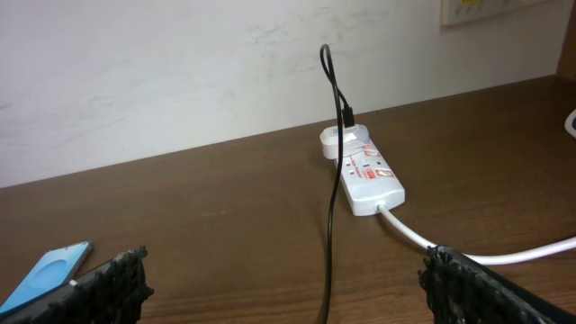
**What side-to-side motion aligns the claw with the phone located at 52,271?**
Left: 29.8 centimetres.

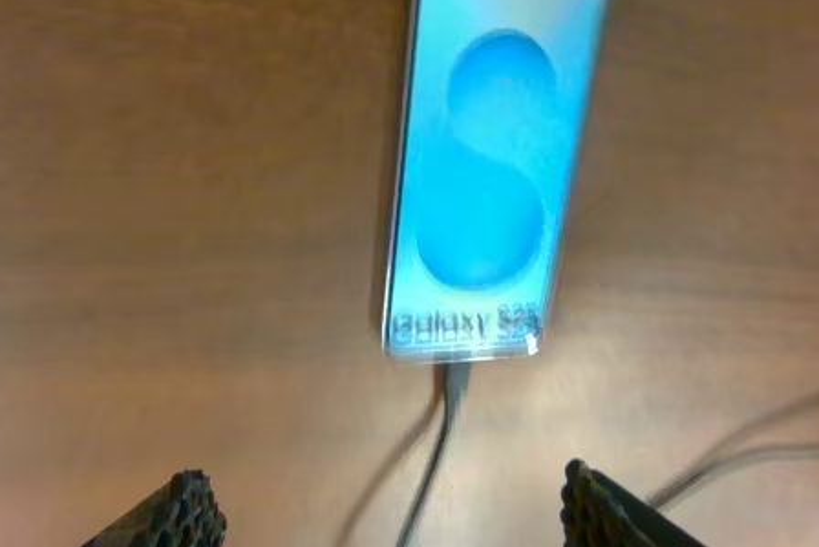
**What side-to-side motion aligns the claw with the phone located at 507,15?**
Right: 3.7 centimetres.

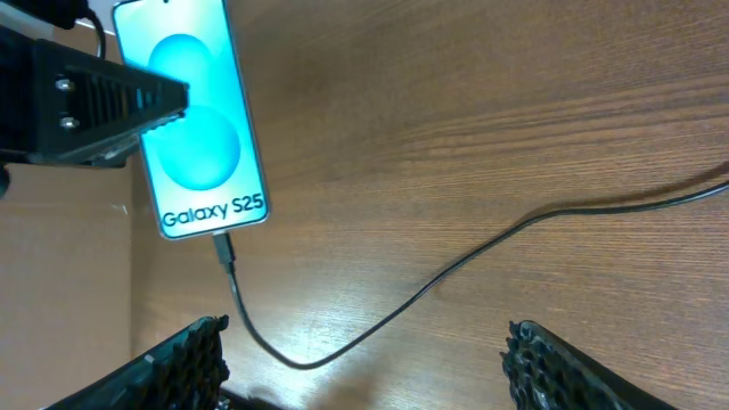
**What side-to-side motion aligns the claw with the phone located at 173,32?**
Left: 11.3 centimetres.

